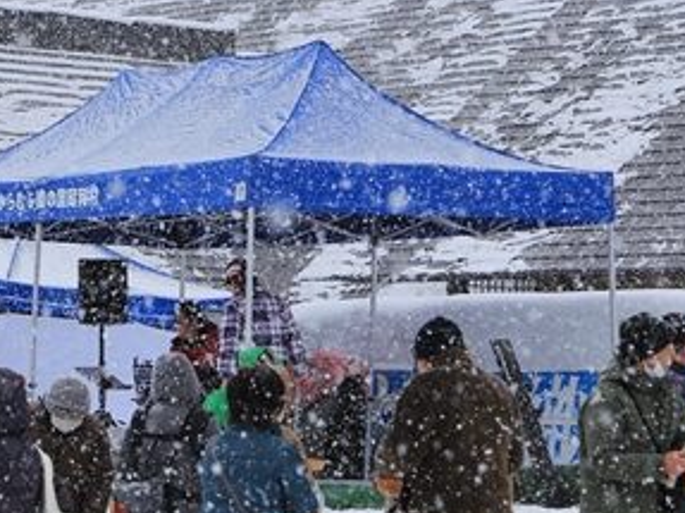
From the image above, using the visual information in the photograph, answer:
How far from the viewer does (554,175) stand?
603 inches

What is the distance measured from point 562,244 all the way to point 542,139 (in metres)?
2.63

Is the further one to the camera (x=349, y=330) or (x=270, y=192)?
(x=349, y=330)

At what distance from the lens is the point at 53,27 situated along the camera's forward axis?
3195cm

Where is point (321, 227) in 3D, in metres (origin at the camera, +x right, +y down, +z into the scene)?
(-0.15, -0.20, 17.49)

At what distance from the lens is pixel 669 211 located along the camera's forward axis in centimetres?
2260

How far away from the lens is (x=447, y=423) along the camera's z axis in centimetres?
909

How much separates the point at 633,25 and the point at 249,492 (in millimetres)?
18819

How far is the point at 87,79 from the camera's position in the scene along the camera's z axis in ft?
102

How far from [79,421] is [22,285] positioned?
10.9m

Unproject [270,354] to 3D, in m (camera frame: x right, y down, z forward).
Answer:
(-0.37, 0.50, 12.73)

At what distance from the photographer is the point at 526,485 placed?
1437cm

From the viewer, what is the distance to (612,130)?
24759mm

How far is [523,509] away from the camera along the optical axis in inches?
521

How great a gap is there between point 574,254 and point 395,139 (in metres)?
7.79

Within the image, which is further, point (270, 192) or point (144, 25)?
point (144, 25)

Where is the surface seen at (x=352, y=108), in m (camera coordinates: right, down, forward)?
(0.06, -0.90, 15.24)

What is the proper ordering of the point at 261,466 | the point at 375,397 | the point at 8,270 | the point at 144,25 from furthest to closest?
the point at 144,25
the point at 8,270
the point at 375,397
the point at 261,466

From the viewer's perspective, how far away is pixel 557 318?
18537mm

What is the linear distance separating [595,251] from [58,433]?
11693 mm

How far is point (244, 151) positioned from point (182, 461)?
3476 millimetres

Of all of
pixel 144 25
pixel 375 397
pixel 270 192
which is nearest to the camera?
pixel 270 192
